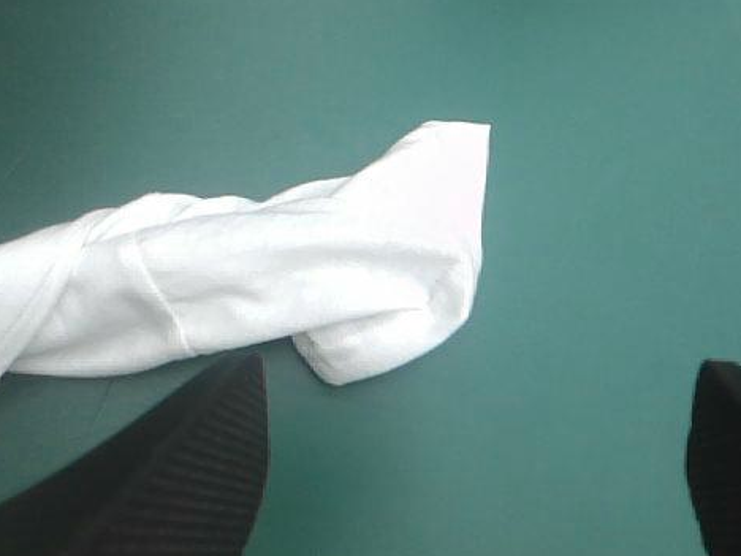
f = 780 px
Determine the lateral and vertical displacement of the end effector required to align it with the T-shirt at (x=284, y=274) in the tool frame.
Shift 7.8 centimetres to the left and 6.3 centimetres down.
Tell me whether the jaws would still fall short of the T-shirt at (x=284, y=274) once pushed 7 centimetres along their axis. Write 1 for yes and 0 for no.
1
